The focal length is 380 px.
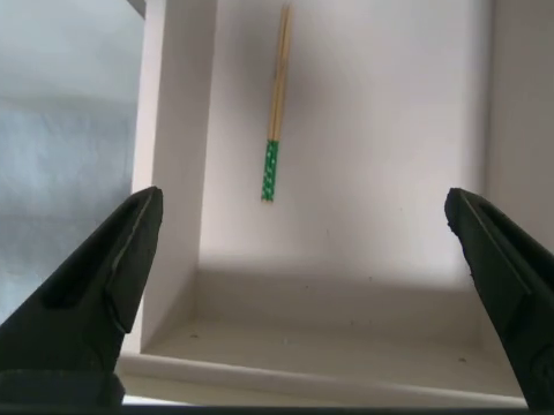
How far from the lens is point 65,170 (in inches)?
34.93

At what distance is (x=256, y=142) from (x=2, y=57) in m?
0.334

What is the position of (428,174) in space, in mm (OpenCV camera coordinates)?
(173, -37, 428)

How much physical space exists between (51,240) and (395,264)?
826 millimetres

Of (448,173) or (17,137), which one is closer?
(448,173)

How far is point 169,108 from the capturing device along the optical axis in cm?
34.1

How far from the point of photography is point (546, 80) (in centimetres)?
31.1

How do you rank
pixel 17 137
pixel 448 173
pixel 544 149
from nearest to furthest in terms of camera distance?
pixel 544 149
pixel 448 173
pixel 17 137

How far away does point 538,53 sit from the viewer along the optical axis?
12.73 inches

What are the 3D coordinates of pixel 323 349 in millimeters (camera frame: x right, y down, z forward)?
(46, 140, 369)

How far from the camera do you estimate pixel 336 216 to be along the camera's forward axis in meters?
0.437

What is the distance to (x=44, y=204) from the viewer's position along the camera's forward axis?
35.37 inches

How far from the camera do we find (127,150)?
861 millimetres

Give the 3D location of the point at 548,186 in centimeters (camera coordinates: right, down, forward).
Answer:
(21.9, -1.7, 30.0)

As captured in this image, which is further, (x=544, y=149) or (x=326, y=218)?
(x=326, y=218)

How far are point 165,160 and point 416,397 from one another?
0.284 m

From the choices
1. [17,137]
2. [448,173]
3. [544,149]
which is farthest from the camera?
[17,137]

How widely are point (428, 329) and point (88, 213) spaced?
779 mm

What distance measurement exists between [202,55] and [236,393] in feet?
1.109

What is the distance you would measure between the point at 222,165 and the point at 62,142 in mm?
625

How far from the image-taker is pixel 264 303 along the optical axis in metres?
0.444

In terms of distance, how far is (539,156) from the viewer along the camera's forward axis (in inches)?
12.43

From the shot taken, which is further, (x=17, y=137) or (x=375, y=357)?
(x=17, y=137)
